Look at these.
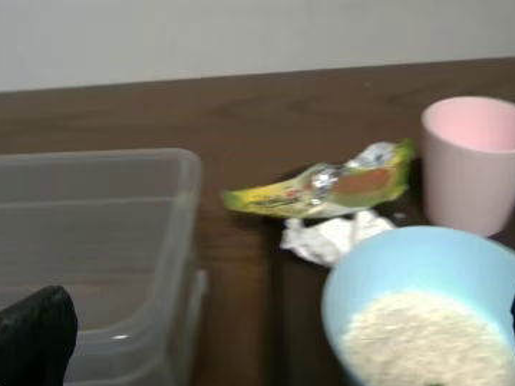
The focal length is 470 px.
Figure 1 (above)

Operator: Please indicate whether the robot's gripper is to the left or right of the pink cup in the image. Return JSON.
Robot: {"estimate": "left"}
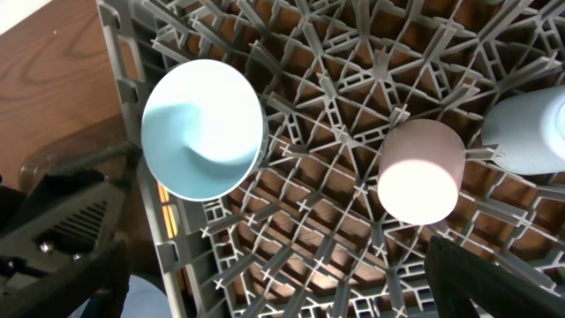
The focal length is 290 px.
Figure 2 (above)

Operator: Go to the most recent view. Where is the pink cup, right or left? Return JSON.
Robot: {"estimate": "right"}
